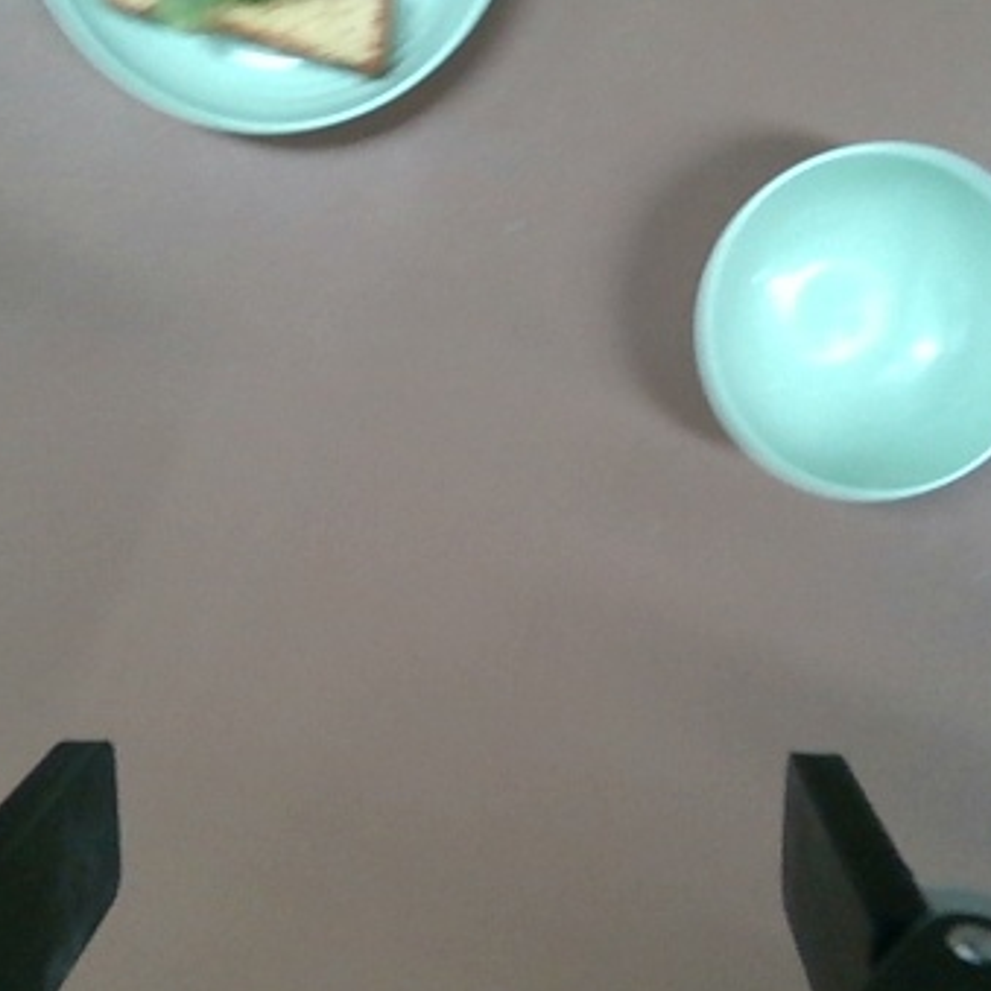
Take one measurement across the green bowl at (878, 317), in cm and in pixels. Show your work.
Physical span ≈ 13.6 cm
Edges: (878, 144), (878, 501)
Span in pixels = 501 - 144 = 357 px
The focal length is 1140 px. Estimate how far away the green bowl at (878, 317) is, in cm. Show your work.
Distance = focal length · physical span / span in pixels = 1140 · 13.6 / 357 = 43.4 cm
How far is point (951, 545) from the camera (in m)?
0.49
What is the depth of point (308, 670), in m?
0.50
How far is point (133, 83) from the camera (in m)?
0.45
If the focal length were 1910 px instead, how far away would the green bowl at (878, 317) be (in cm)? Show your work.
Distance = focal length · physical span / span in pixels = 1910 · 13.6 / 357 = 72.8 cm
